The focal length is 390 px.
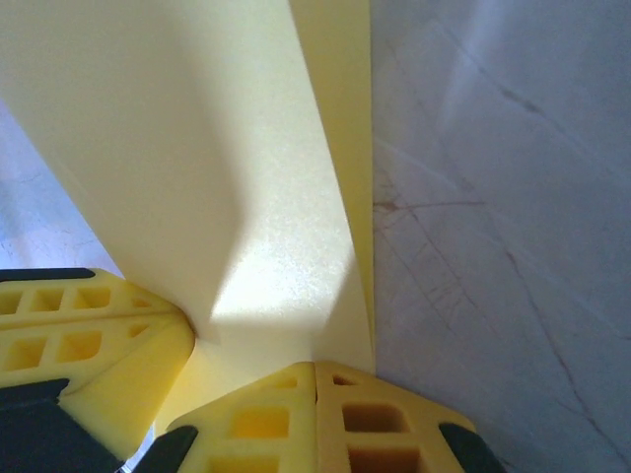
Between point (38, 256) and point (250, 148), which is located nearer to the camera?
point (250, 148)

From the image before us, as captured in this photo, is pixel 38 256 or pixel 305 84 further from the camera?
pixel 38 256

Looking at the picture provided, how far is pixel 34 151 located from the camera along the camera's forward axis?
15.4cm

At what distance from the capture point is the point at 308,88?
0.062 metres

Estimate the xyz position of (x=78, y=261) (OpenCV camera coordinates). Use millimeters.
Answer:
(-106, 11, 175)

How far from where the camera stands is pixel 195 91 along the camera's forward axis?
0.260 feet

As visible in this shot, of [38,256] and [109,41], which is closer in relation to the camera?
[109,41]

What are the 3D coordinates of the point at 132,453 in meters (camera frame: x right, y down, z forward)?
(-0.050, 0.061, 0.108)

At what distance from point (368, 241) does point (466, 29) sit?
35 mm

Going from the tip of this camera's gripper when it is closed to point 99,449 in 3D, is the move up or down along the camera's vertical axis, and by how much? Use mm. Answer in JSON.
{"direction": "down", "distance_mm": 20}

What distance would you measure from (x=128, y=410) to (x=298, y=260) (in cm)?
6.8

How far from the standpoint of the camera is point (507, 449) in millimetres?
67

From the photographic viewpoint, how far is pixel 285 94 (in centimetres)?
6.6

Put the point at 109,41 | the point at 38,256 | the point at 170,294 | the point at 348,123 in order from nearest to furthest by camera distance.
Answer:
the point at 348,123 → the point at 109,41 → the point at 170,294 → the point at 38,256

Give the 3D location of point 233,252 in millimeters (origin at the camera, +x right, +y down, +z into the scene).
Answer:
(-19, 4, 93)

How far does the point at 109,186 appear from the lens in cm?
12.1

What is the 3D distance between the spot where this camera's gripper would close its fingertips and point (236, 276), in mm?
33

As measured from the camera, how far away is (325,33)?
0.186 ft

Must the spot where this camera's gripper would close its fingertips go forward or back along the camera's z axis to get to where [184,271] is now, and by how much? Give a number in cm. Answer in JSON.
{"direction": "forward", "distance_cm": 1.9}

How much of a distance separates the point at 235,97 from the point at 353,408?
0.062m

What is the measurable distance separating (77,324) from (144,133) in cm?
5.8

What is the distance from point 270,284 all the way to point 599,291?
2.42 inches

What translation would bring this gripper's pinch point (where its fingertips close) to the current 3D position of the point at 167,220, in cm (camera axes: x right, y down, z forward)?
(-4.1, -4.0, 1.4)

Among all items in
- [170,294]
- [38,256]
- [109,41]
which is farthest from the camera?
[38,256]

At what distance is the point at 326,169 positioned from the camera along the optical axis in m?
0.067

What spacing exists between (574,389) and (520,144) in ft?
0.120

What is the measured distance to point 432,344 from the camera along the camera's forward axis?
0.068 m
